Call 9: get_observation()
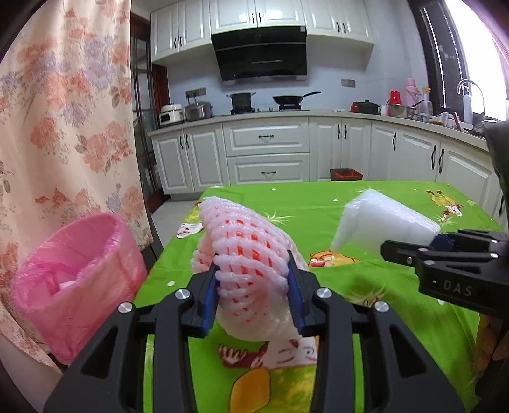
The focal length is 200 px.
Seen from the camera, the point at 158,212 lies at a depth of 187 cm.
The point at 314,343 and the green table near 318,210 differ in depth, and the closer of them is the point at 314,343.
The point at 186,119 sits 179 cm from the camera.
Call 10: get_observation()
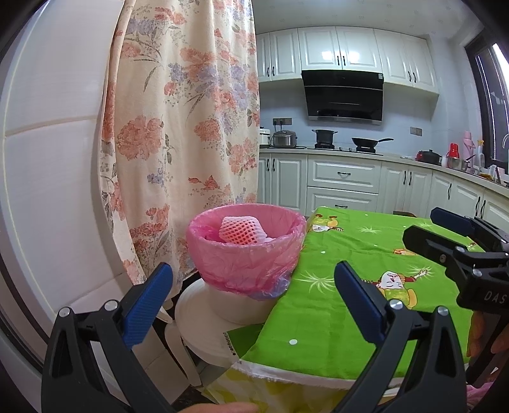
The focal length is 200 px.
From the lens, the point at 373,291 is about 7 cm away.
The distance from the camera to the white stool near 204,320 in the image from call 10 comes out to 39 cm.
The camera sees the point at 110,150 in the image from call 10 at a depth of 26 cm.
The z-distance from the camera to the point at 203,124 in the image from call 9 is 159 cm.
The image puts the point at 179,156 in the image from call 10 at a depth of 48 cm.
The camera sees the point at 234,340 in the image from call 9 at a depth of 16 cm.
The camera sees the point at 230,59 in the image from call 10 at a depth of 57 cm.
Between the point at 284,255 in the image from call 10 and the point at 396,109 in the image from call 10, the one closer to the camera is the point at 284,255 in the image from call 10.
